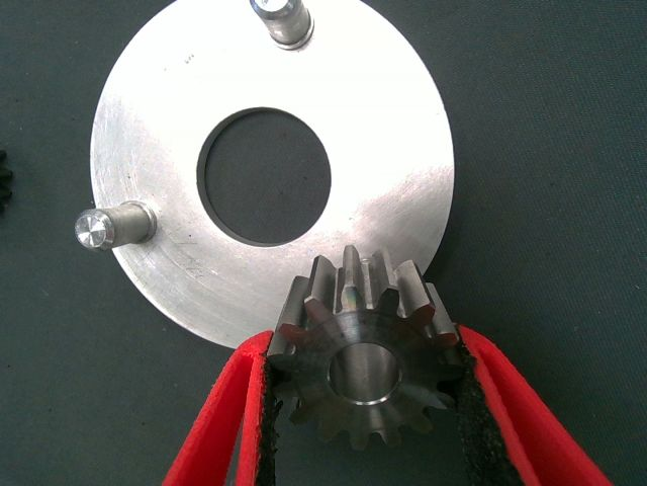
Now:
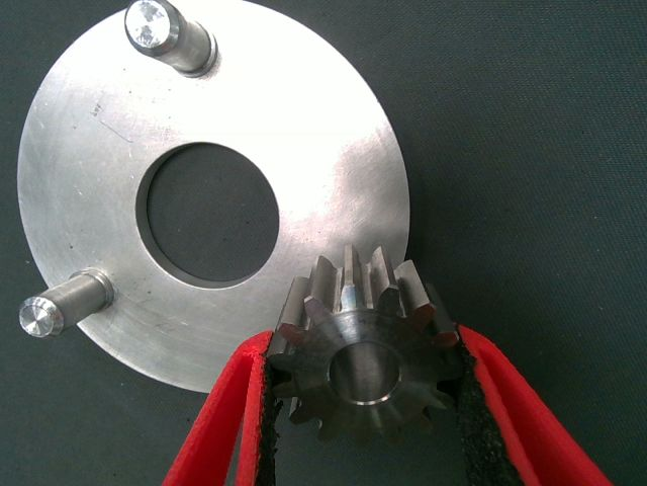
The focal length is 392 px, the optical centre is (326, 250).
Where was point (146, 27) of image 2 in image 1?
out of view
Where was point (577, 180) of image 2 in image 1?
[612, 172]
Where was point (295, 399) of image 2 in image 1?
on the gripper
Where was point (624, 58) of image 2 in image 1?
out of view
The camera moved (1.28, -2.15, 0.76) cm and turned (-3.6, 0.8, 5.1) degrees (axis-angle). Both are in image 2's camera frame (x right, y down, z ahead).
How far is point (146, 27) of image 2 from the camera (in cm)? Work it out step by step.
In image 1: out of view, so can't triangulate
Estimated depth ≈ 9.4 cm
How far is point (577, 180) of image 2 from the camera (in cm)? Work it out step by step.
In image 1: (612, 172)
Lens distortion: small
Without the rotation = (612, 172) rotated by (3.6, -0.8, -5.1) degrees = (599, 122)
Disparity in y = 122 − 180 = -58 px
Pixels from centre = 122 − 250 = -128 px
Depth = (focal length × move down − pixels from centre × move ahead) ÷ disparity = (392 × (-2.15) − (-128) × 0.76) ÷ (-58) = (-842.8 − (-97.28)) ÷ (-58) = -745.52 ÷ (-58) = 12.9 cm
